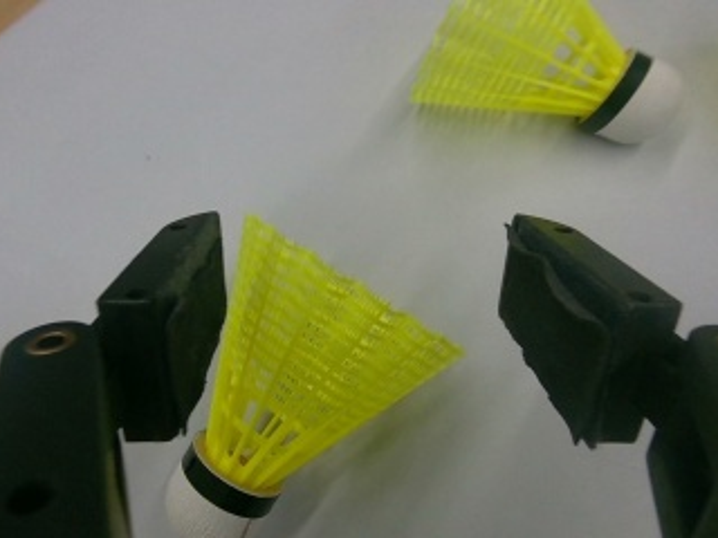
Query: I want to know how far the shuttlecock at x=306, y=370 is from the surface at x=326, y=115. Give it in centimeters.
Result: 11.8
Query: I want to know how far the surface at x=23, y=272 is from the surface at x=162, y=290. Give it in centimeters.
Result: 13.9
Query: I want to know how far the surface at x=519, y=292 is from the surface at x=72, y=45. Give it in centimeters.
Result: 24.2
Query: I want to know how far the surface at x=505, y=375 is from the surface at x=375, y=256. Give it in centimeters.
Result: 5.5
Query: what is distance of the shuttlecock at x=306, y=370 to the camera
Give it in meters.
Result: 0.110
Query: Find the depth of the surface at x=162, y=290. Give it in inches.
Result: 2.9
